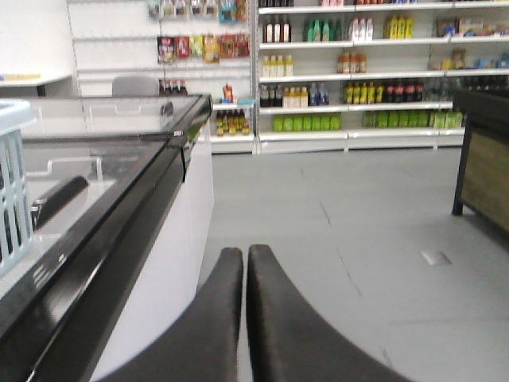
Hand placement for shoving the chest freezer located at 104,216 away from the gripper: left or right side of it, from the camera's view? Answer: right
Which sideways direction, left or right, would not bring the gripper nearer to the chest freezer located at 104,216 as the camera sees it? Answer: right
